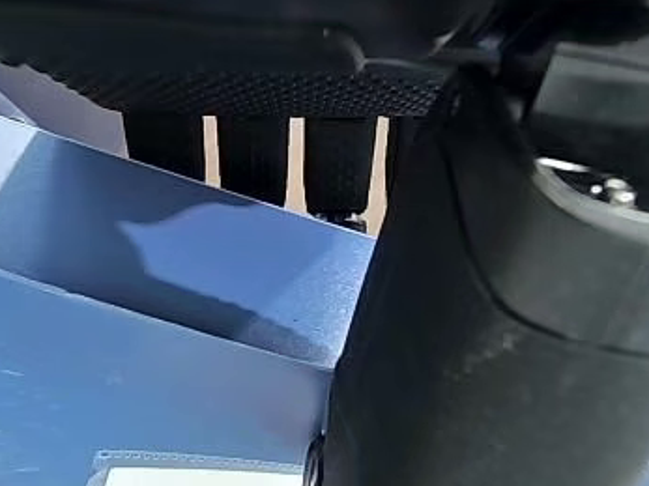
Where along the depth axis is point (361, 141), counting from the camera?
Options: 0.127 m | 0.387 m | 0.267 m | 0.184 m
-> 0.127 m
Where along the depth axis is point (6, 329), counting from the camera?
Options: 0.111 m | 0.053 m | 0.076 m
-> 0.111 m
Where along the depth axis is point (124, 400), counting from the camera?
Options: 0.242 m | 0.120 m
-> 0.120 m
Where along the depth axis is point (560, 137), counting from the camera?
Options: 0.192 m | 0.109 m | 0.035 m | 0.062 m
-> 0.062 m
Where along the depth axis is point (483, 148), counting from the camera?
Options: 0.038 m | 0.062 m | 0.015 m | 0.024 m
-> 0.062 m
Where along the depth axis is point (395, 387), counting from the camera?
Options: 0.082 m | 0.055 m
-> 0.082 m
